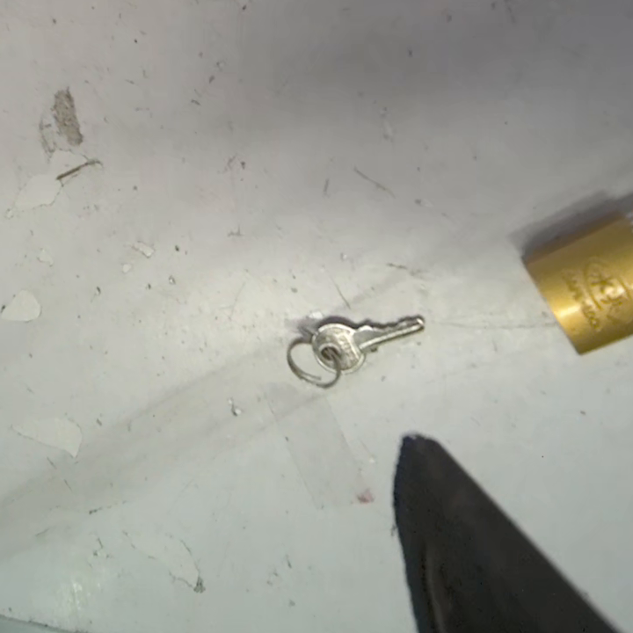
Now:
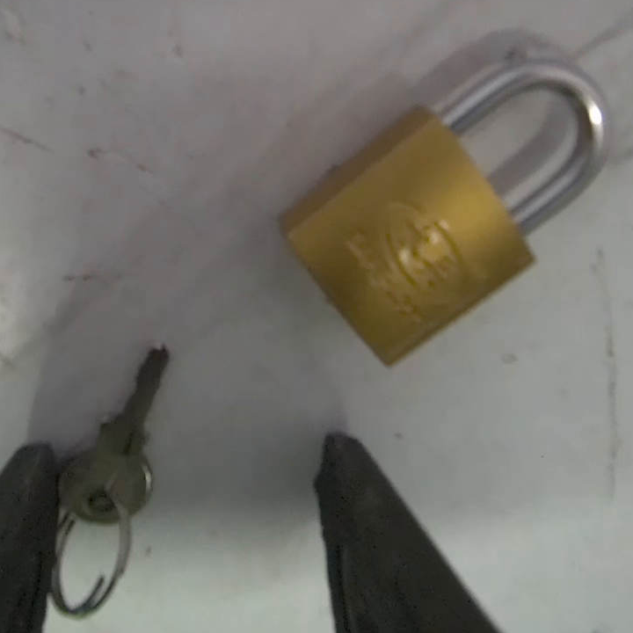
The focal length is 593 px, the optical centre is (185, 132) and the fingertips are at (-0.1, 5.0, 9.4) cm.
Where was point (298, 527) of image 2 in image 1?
[504, 453]
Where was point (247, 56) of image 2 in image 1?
[515, 167]
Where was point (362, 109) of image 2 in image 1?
[581, 207]
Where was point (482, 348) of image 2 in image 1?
out of view
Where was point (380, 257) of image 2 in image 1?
[580, 288]
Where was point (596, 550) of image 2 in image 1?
out of view
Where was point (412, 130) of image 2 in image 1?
[609, 223]
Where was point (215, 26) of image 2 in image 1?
[498, 148]
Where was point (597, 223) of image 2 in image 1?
out of view
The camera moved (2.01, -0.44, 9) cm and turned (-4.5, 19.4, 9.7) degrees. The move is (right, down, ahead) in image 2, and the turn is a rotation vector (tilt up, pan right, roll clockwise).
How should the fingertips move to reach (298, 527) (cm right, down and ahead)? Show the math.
In image 1: (504, 453)
Lens distortion: small
Corrected for the turn = (504, 453) rotated by (4.5, -19.4, -9.7) degrees = (309, 328)
Parallax in y = 328 − 527 = -199 px
Pixels from centre = 328 − 132 = 196 px
Depth = (focal length × move down − pixels from centre × move ahead) ÷ parallax = (593 × (-0.44) − 196 × 9) ÷ (-199) = (-260.92 − 1764) ÷ (-199) = -2024.92 ÷ (-199) = 10.2 cm
Right of the camera ≈ 2.0 cm
Down from the camera ≈ 6.4 cm
Offset = (right, down, depth) − fingertips = (2.0, 6.4, 10.2) − (-0.1, 5.0, 9.4) = (2.1, 1.4, 0.8) cm
Between the fingers? maybe
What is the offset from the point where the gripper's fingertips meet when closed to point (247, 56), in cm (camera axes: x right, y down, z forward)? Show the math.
In image 1: (515, 167)
Lens distortion: small
Corrected for the turn = (515, 167) rotated by (4.5, -19.4, -9.7) degrees = (285, 85)
Parallax in x = 285 − 247 = 38 px
Pixels from centre = 285 − 185 = 100 px
Depth = (focal length × move right − pixels from centre × move ahead) ÷ parallax = (593 × 2.01 − 100 × 9) ÷ 38 = (1191.93 − 900) ÷ 38 = 291.93 ÷ 38 = 7.7 cm
Right of the camera = (x − centre x) × depth ÷ focal length = (247 − 185) × 7.7 ÷ 593 = 0.8 cm
Down from the camera = (y − centre y) × depth ÷ focal length = (56 − 132) × 7.7 ÷ 593 = -1.0 cm
Offset = (right, down, depth) − fingertips = (0.8, -1.0, 7.7) − (-0.1, 5.0, 9.4) = (0.9, -6.0, -1.7) cm
Between the fingers? no
